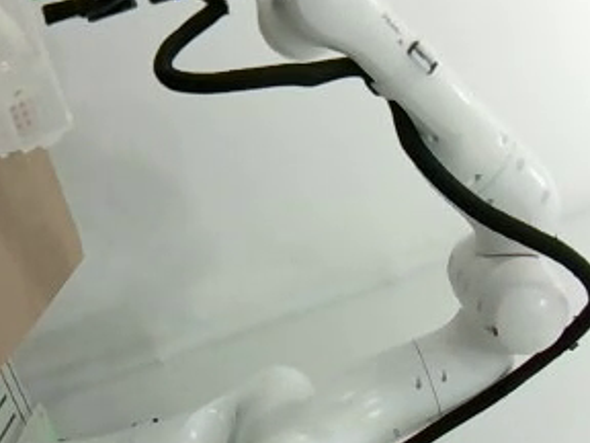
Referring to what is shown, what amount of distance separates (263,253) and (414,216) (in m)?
0.374

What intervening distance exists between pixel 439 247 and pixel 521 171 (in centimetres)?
103.7

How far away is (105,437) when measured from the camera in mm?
932

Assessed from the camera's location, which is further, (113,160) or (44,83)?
(113,160)

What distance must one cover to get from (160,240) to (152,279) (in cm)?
10.3

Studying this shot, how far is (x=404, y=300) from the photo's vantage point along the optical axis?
6.005ft

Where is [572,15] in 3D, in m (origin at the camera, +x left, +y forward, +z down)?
(-0.656, 1.622, -0.479)

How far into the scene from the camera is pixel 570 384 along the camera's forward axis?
1861 millimetres

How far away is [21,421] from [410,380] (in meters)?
0.531

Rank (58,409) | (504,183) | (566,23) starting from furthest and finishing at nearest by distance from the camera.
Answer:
(58,409)
(566,23)
(504,183)

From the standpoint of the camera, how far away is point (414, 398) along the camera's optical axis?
87.0 centimetres

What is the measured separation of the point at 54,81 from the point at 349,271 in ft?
3.607

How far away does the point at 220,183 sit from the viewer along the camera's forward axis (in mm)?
1727

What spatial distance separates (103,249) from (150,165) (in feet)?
0.789

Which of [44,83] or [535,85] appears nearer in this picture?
[44,83]

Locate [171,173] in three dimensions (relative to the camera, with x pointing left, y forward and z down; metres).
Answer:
(0.286, 1.713, -0.113)

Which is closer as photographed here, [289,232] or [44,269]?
[44,269]

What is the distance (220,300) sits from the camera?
181.4cm

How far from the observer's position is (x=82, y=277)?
1.770 metres

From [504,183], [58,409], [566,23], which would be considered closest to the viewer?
[504,183]

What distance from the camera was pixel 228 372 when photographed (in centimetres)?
186.7

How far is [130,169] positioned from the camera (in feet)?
5.581

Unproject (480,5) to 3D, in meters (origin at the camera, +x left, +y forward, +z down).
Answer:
(-0.429, 1.616, -0.488)
